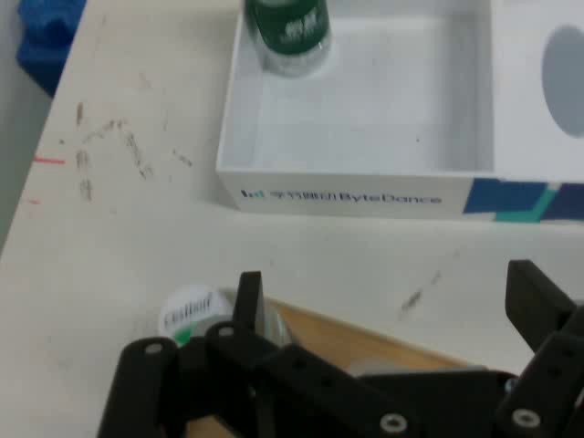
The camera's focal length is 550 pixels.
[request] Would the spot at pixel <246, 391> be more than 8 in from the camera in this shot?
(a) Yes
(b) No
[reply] (b) No
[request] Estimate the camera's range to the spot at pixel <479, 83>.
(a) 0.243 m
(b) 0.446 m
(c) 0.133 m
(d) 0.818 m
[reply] (b) 0.446 m
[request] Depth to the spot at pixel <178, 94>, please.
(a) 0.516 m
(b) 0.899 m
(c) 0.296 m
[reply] (a) 0.516 m
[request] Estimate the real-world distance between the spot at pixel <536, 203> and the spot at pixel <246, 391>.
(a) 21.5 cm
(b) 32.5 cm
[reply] (b) 32.5 cm
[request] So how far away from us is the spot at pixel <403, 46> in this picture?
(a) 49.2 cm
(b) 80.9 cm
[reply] (a) 49.2 cm
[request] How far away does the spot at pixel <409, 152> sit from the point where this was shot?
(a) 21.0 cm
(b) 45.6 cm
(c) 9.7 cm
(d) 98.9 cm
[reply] (b) 45.6 cm
